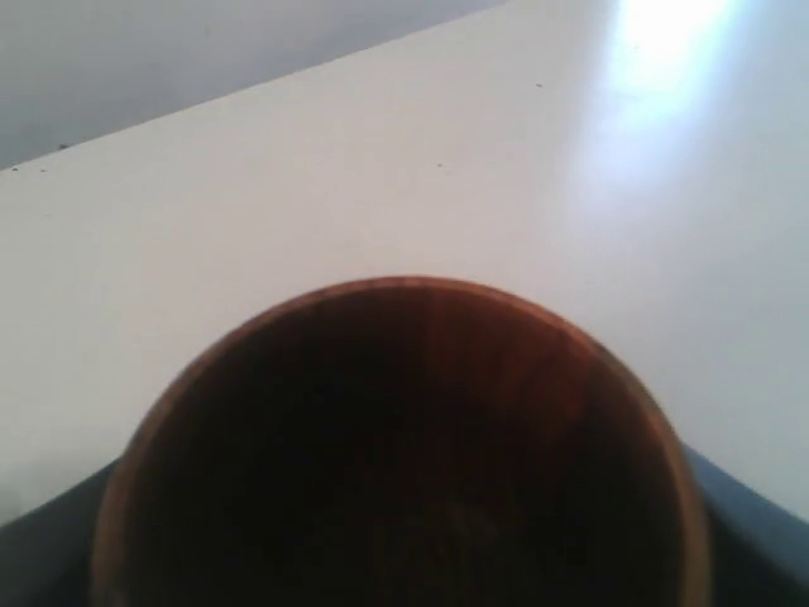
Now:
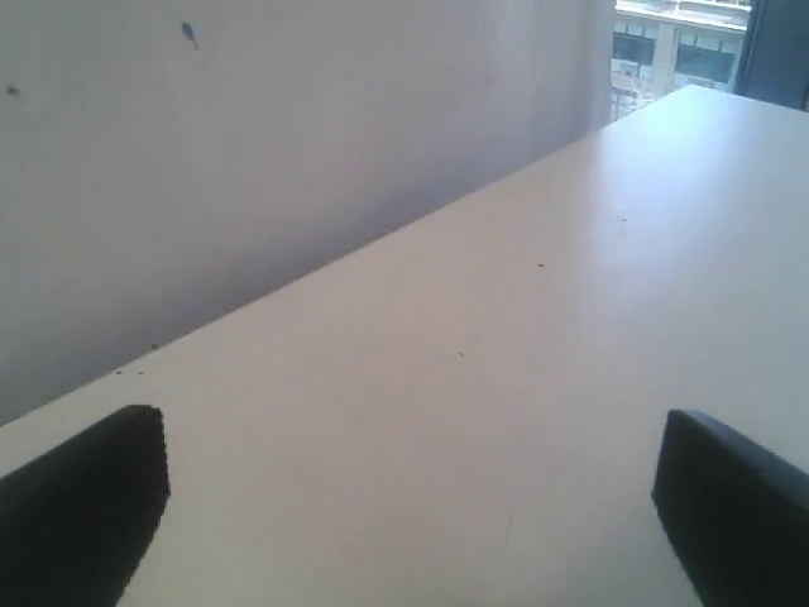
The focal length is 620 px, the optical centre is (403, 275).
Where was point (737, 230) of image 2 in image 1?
[772, 69]
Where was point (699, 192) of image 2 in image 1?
[728, 33]
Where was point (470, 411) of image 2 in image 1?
[459, 232]
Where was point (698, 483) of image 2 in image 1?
on the gripper
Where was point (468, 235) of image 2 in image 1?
[461, 64]
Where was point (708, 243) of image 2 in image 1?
[739, 79]
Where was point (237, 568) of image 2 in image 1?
[162, 380]
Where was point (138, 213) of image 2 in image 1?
out of view
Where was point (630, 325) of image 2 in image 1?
[649, 154]
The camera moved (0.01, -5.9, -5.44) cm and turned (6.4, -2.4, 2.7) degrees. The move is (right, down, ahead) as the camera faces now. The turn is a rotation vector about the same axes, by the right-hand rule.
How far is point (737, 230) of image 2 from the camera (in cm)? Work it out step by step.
In image 1: (772, 69)
Lens distortion: small
With the camera's turn undone = (772, 69) rotated by (-6.4, 2.4, -2.7) degrees = (787, 122)
Parallax in y = 122 - 230 = -108 px
Pixels from centre = 122 - 275 = -153 px
Depth = (focal length · move down - pixels from centre · move ahead) / parallax = (620 · (-5.9) - (-153) · (-5.44)) / (-108) = (-3658 - 832.32) / (-108) = -4490.32 / (-108) = 41.6 cm
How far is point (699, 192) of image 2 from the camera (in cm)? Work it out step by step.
In image 1: (728, 33)
Lens distortion: small
With the camera's turn undone = (728, 33) rotated by (-6.4, 2.4, -2.7) degrees = (739, 90)
Parallax in y = 90 - 192 = -102 px
Pixels from centre = 90 - 275 = -185 px
Depth = (focal length · move down - pixels from centre · move ahead) / parallax = (620 · (-5.9) - (-185) · (-5.44)) / (-102) = (-3658 - 1006.4) / (-102) = -4664.4 / (-102) = 45.7 cm
